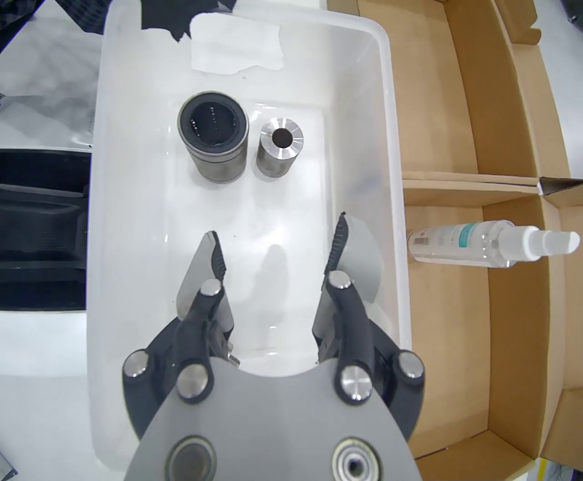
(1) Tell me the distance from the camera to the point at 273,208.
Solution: About 9 inches.
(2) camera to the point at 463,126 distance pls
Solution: About 11 inches.
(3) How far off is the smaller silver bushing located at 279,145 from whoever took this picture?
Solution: About 8 inches.
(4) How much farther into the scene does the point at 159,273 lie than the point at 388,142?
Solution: About 2 inches.
